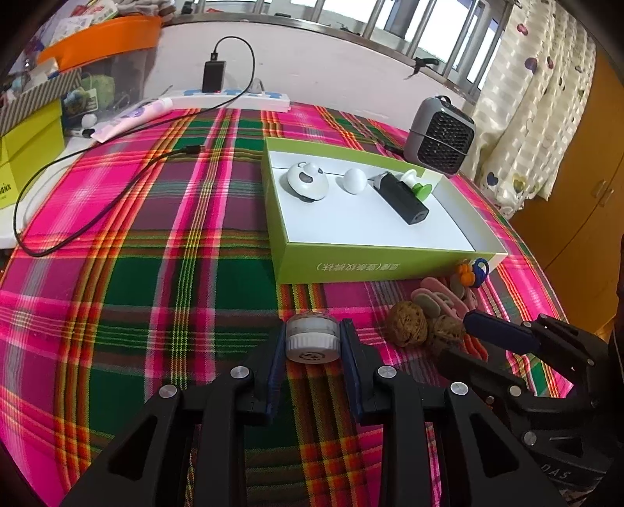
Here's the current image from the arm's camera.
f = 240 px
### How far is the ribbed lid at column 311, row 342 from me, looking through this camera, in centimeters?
Depth: 10.3 centimeters.

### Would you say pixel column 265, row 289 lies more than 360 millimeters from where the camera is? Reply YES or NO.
NO

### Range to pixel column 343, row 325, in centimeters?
Maybe 11.3 centimeters.

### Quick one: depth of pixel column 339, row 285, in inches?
6.3 inches or so.

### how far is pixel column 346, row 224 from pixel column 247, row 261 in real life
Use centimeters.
The distance is about 9.3 centimeters.

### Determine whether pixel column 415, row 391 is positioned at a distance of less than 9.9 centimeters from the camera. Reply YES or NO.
YES

